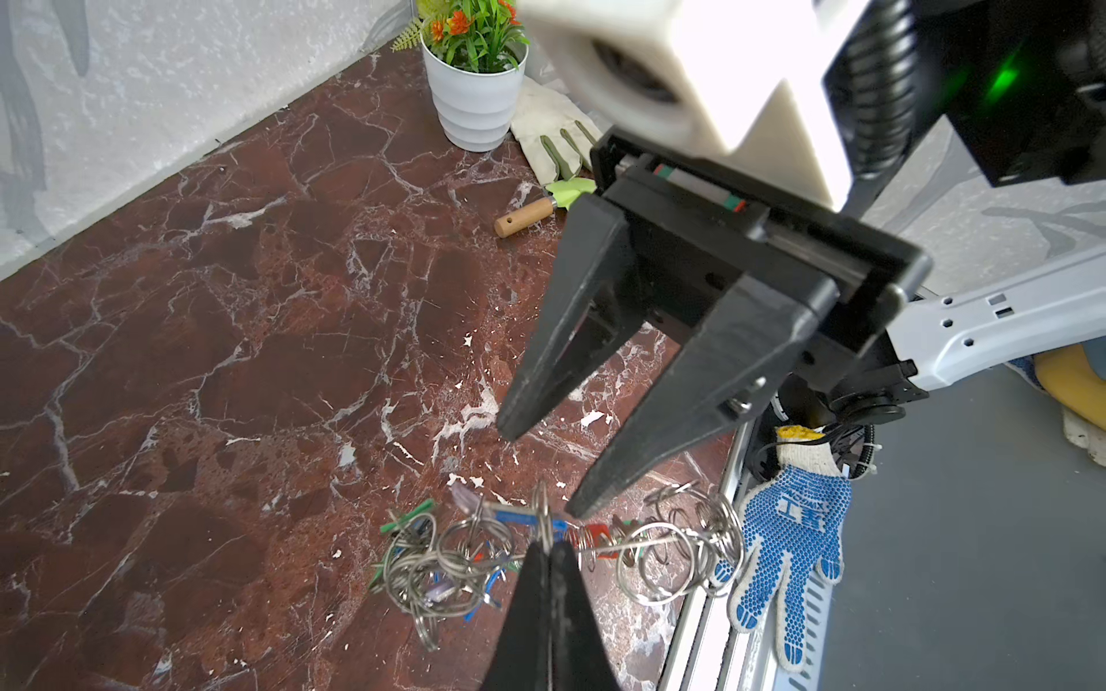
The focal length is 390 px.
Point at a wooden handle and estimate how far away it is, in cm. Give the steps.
Position in the image: (539, 209)
Endpoints: (495, 231), (553, 203)
Apparent size = sqrt((553 - 495)**2 + (231 - 203)**2) = 64 px
True size ~ 8.7 cm
Depth = focal length * true size / apparent size = 390 * 8.7 / 64 = 53.0 cm
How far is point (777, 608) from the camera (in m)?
0.364
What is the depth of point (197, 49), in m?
0.452
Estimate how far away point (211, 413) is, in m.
0.359
